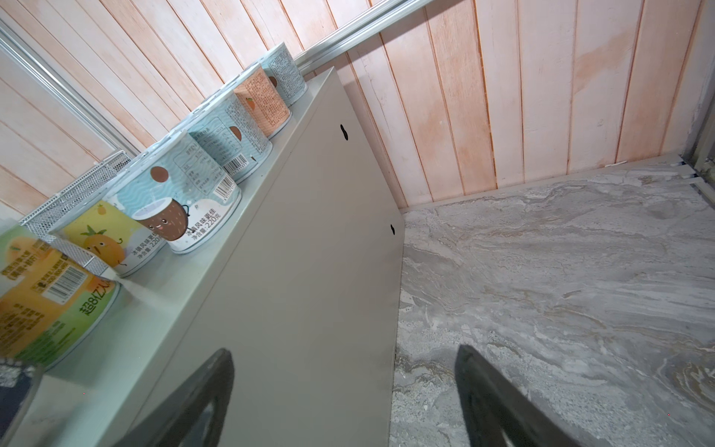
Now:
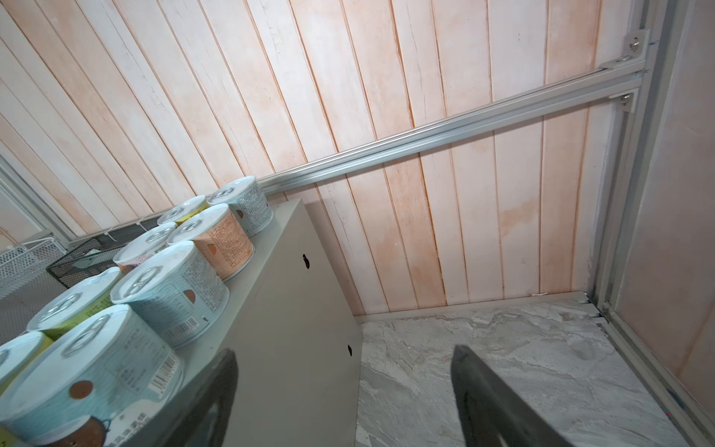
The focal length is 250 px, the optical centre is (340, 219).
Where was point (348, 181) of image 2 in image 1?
[385, 48]
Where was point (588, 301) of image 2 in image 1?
[682, 162]
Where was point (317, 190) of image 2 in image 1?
[352, 67]
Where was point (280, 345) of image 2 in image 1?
[325, 197]
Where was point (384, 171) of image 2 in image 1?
[428, 26]
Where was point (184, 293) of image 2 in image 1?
[231, 129]
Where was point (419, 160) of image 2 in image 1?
[472, 1]
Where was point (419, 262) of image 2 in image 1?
[468, 140]
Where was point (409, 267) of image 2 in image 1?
[455, 148]
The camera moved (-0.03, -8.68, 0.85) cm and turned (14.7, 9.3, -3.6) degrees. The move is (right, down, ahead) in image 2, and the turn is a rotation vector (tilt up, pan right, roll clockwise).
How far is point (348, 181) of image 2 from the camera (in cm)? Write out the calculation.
In image 1: (385, 48)
Lens distortion: small, but non-square pixels can throw off triangulation
Estimated depth ≈ 49.9 cm
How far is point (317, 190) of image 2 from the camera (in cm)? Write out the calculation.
In image 1: (352, 67)
Lens distortion: small, but non-square pixels can throw off triangulation
Estimated depth ≈ 52.0 cm
